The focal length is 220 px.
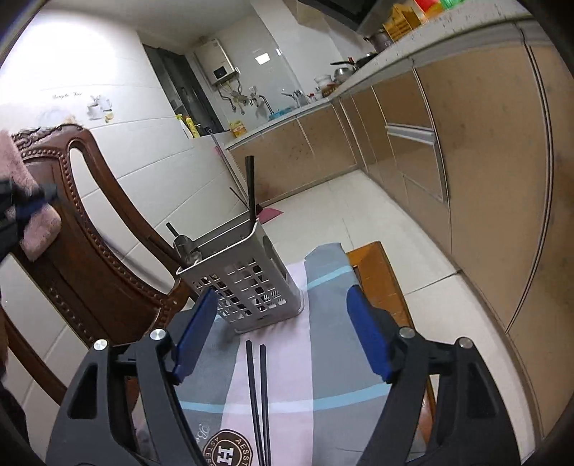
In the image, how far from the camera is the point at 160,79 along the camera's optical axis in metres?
1.481

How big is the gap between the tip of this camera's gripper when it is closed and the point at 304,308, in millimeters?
228

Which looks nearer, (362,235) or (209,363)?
(209,363)

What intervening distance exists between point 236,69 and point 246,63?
5.56 inches

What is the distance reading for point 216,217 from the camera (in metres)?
1.487

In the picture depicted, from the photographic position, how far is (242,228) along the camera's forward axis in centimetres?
34.2

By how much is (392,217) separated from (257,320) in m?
1.083

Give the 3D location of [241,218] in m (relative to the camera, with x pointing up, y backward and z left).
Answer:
(0.023, -0.341, 0.066)

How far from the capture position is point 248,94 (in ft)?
7.303

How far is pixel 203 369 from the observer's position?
12.28 inches

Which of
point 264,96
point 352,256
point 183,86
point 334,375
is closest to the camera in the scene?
point 334,375

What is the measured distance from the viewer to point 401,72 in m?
0.468

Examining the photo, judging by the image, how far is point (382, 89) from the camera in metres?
0.665

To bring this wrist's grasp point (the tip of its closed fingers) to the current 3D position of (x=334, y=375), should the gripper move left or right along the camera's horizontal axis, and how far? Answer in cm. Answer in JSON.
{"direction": "right", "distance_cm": 5.7}

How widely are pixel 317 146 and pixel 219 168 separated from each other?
37.75 inches

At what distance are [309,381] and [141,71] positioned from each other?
1.886 meters

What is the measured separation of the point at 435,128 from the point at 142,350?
71.6 cm

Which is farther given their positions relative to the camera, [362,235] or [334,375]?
[362,235]

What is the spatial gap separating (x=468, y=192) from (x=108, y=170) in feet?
2.929

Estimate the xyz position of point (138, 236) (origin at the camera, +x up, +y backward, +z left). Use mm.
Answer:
(-6, -403, 313)

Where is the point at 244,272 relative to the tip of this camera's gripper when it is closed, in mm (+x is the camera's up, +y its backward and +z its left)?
(-18, -171, 56)

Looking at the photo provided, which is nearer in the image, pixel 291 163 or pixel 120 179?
pixel 120 179

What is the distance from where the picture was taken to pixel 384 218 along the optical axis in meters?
1.194

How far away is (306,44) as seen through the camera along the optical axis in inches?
64.27

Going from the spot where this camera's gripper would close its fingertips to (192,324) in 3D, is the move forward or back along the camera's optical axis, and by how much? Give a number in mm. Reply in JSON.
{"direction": "back", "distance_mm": 44}

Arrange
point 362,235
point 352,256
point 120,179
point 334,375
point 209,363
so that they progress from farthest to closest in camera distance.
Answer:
point 362,235, point 120,179, point 352,256, point 209,363, point 334,375

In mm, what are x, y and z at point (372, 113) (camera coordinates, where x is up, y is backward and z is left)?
(604, -935, -445)
